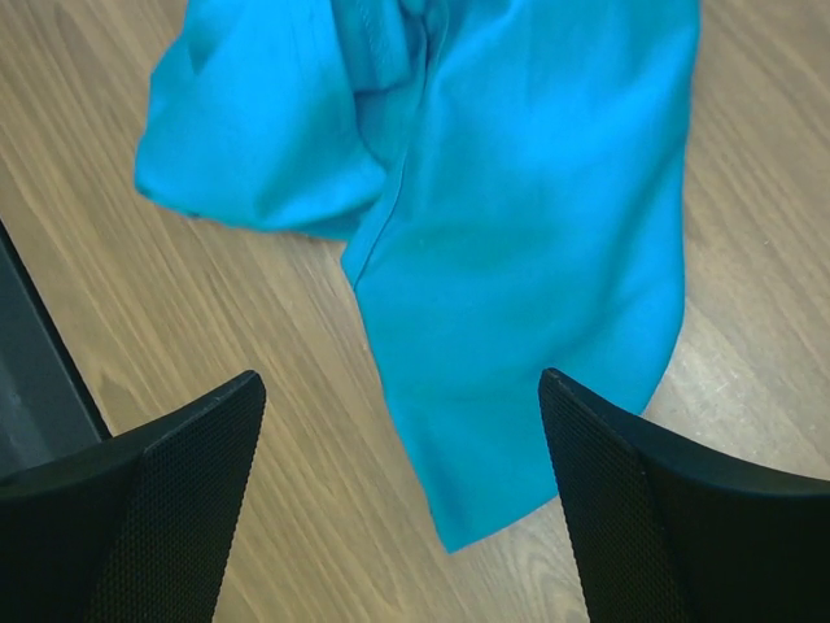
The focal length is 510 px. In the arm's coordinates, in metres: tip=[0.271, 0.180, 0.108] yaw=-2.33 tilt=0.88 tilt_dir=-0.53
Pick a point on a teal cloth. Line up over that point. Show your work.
Teal cloth: pixel (488, 146)
Going straight down, the gripper lands at: (446, 357)
Offset right in the picture: about 0.021 m
Offset up in the picture: about 0.082 m
Picture right, in the arm's axes = (cos(yaw), sin(yaw)) = (cos(-2.33), sin(-2.33)) = (-0.688, -0.725)
Picture up, in the arm's axes = (-sin(yaw), cos(yaw)) = (0.725, -0.688)
Move = offset right * picture right + offset up * picture up = 0.021 * (-0.688, -0.725) + 0.082 * (0.725, -0.688) = (0.045, -0.072) m
New position = tip + move = (0.271, 0.180) + (0.045, -0.072) = (0.316, 0.108) m
Distance to move = sqrt(0.045^2 + (-0.072)^2) = 0.085 m
Lined up before the move (within 0.02 m)? 0.085 >= 0.02, so no
